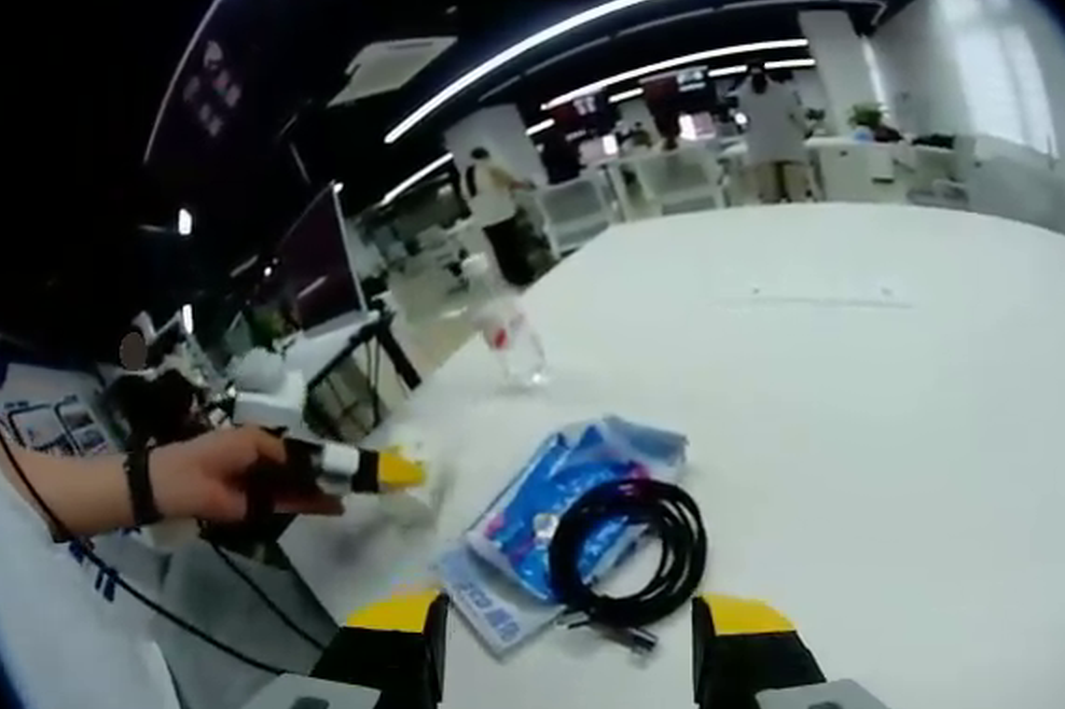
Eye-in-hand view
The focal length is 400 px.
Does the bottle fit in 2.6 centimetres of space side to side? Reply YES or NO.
NO
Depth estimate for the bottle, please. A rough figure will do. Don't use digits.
Forty-five centimetres
